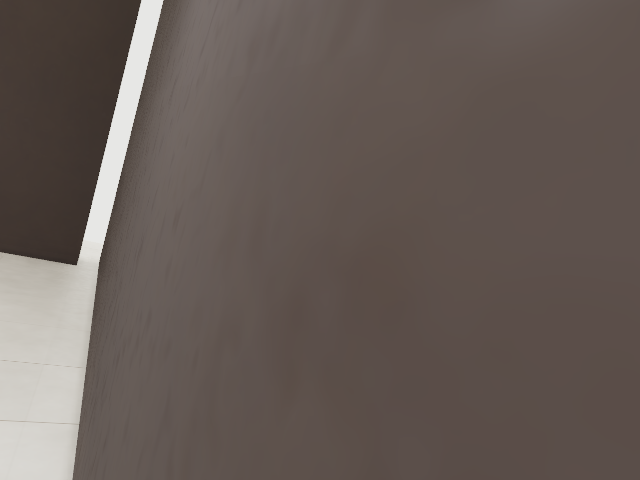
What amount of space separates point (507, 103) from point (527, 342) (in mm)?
86

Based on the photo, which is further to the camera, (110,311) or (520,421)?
(110,311)

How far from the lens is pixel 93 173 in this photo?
185.18 inches

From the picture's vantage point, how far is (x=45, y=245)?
463.8 cm

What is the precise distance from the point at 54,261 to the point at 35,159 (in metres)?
0.989

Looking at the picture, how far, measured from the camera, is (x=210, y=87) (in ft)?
2.679

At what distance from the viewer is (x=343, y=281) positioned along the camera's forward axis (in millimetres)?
254

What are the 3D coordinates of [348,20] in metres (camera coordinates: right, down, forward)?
(0.020, -0.150, 0.328)

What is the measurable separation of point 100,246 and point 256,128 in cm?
624.1

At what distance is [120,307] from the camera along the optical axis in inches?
57.80

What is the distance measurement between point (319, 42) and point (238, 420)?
29.2 cm

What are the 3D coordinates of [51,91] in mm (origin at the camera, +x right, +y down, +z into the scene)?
(-2501, -1383, 4457)

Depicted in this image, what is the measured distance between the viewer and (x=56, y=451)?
5.999ft

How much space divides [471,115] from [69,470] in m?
2.035

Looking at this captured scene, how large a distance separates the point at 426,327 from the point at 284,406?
0.438 ft

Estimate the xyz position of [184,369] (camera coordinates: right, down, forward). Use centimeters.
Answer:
(-15.2, 14.5, 53.5)

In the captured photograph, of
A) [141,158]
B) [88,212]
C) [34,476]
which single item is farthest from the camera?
[88,212]

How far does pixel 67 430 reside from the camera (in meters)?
1.982

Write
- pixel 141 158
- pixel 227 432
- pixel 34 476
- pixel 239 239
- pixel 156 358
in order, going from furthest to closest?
pixel 141 158 → pixel 34 476 → pixel 156 358 → pixel 239 239 → pixel 227 432

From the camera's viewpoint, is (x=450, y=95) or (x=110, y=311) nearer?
(x=450, y=95)

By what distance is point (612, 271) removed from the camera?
0.126 m

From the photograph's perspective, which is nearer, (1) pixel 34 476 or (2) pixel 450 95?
(2) pixel 450 95

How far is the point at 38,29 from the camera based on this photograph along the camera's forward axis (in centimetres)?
434.2
